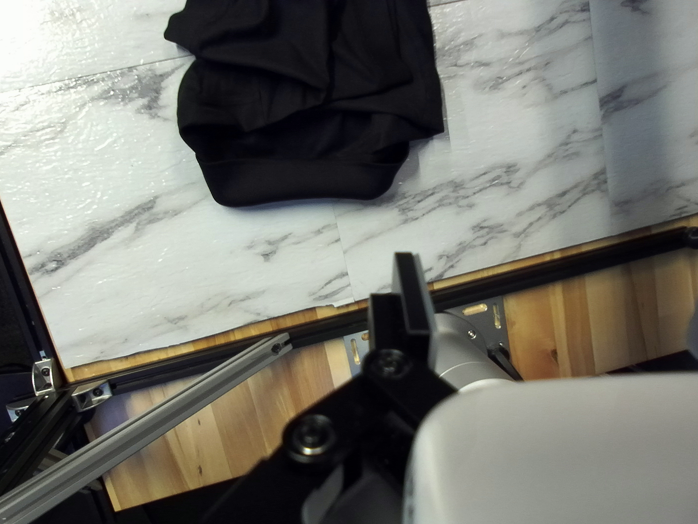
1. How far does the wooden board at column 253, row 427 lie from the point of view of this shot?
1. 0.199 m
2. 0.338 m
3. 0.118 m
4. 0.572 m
4.
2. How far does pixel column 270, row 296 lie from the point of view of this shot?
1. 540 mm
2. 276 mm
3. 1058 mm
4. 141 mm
1.
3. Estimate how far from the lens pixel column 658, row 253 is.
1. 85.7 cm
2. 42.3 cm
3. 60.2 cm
3.
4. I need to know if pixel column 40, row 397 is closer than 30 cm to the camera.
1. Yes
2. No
2.
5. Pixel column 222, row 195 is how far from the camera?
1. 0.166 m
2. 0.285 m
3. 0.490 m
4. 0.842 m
3.
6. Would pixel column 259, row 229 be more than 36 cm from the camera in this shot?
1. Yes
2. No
1.
